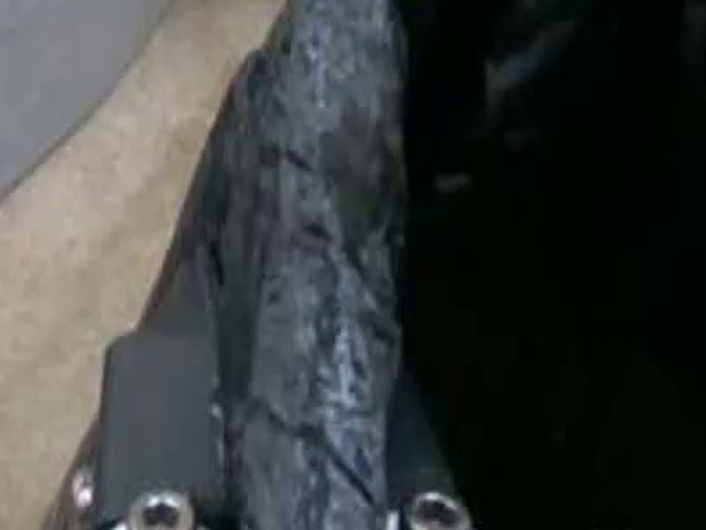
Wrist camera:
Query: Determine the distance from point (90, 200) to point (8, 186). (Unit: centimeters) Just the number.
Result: 7
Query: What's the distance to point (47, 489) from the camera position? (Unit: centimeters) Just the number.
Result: 57
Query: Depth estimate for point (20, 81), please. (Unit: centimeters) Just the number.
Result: 67
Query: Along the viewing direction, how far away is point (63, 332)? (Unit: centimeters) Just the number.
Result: 65
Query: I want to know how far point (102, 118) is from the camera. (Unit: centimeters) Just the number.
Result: 81
